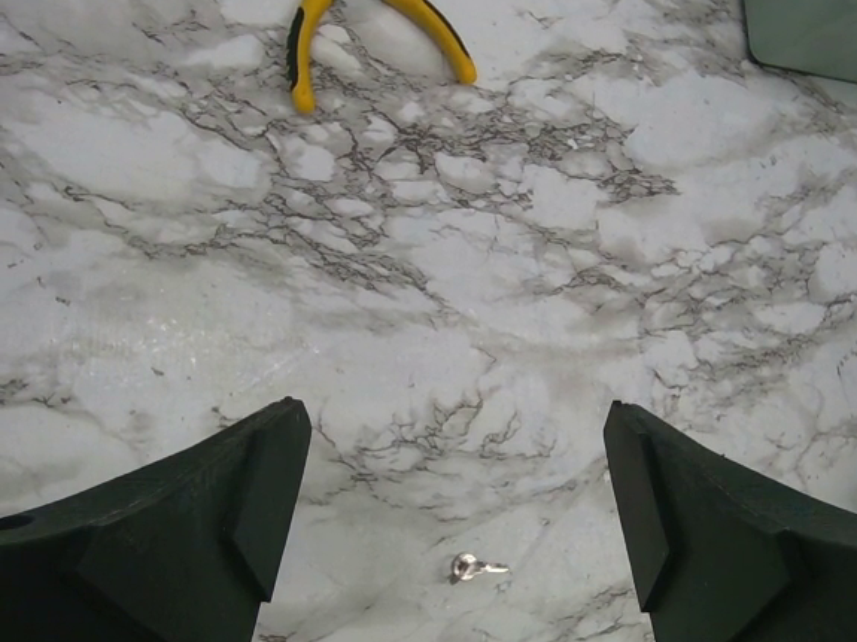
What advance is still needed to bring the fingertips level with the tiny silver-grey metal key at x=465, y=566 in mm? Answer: About 38 mm, forward only.
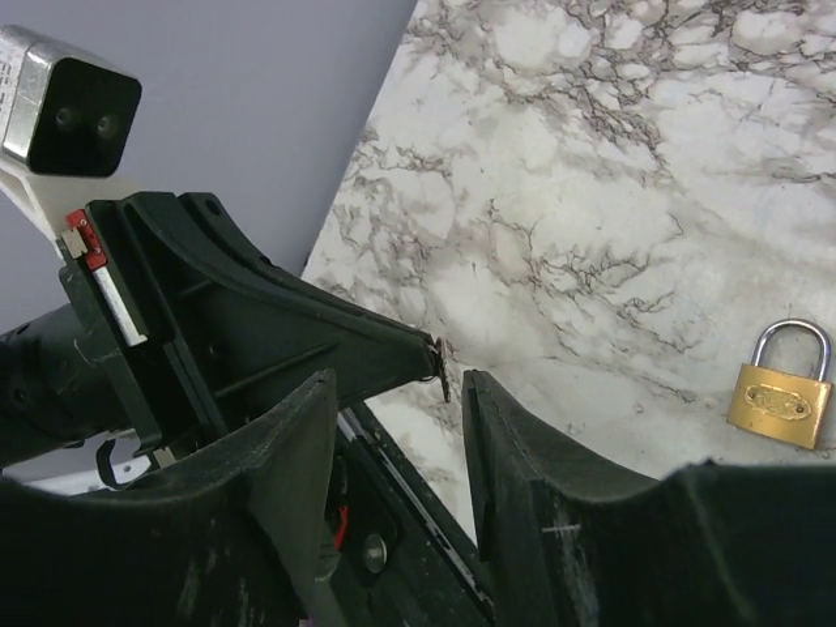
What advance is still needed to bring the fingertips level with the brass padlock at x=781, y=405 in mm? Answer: About 38 mm, forward only.
